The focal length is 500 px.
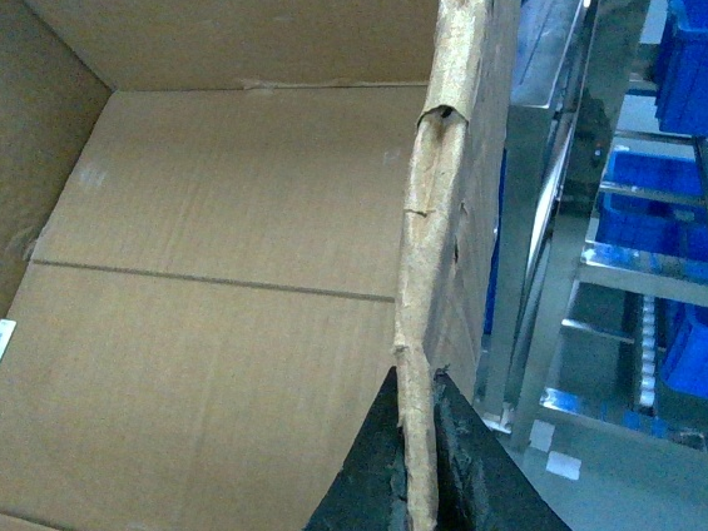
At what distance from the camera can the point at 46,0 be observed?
1.006 ft

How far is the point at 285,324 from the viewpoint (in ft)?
0.90

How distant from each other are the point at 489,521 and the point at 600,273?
0.66 m

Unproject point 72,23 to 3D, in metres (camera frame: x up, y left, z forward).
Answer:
(0.154, 0.178, 0.321)

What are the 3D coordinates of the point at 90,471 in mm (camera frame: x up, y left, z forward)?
(-111, 141, 272)

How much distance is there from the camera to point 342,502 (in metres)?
0.06

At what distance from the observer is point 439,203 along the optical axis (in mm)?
81

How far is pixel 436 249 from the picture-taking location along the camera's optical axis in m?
0.08

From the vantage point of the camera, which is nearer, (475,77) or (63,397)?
(475,77)

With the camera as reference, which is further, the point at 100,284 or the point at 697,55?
the point at 697,55

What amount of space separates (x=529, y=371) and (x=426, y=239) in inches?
33.44

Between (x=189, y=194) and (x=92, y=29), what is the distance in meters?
0.12

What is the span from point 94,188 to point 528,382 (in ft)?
2.48

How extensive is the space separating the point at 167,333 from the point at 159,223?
0.08 metres

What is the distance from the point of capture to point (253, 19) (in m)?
0.29

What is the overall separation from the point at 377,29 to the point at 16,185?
0.24m

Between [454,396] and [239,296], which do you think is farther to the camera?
[239,296]

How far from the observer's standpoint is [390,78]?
31.4 centimetres

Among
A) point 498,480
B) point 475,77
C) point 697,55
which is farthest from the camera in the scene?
point 697,55

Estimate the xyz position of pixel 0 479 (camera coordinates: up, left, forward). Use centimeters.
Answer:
(-11.9, 19.6, 28.2)

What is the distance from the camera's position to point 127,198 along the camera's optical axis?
1.111 feet

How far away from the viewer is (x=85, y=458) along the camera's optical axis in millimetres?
275

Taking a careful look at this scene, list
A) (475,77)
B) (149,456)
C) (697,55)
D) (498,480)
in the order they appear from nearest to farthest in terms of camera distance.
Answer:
(498,480) < (475,77) < (149,456) < (697,55)
